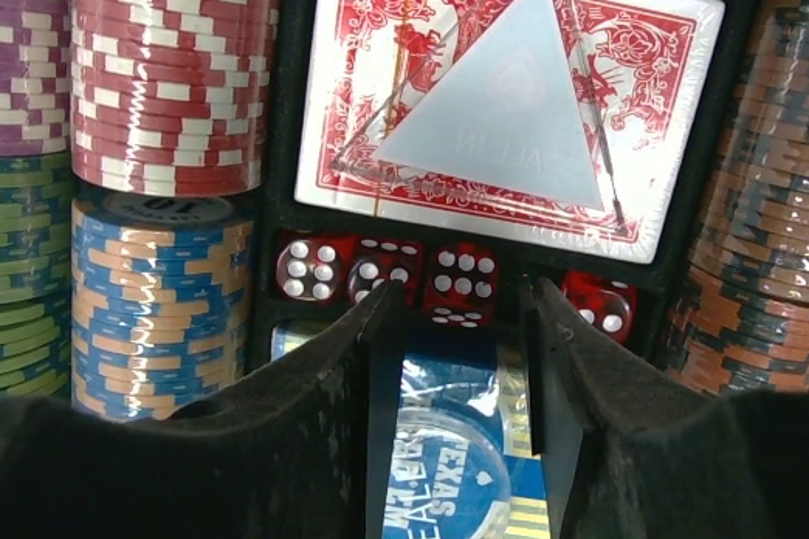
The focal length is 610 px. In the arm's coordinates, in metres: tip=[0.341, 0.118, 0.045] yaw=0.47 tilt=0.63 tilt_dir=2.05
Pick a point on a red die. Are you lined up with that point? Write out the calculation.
Red die: pixel (461, 287)
Going straight down, the gripper lands at: (465, 291)
Error right in the picture ≈ -0.002 m
Error up in the picture ≈ 0.001 m
Picture right, in the arm's axes = (cos(yaw), sin(yaw)) = (cos(0.47), sin(0.47)) = (0.892, 0.453)
Picture up, in the arm's axes = (-sin(yaw), cos(yaw)) = (-0.453, 0.892)
Move = error right * picture right + error up * picture up = -0.002 * (0.892, 0.453) + 0.001 * (-0.453, 0.892) = (-0.002, 0.000) m
Target = tip + move = (0.341, 0.118) + (-0.002, 0.000) = (0.339, 0.118) m
Length of the move = sqrt((-0.002)^2 + 0.000^2) = 0.002 m
Lined up (within 0.02 m)? 0.002 < 0.02, so yes
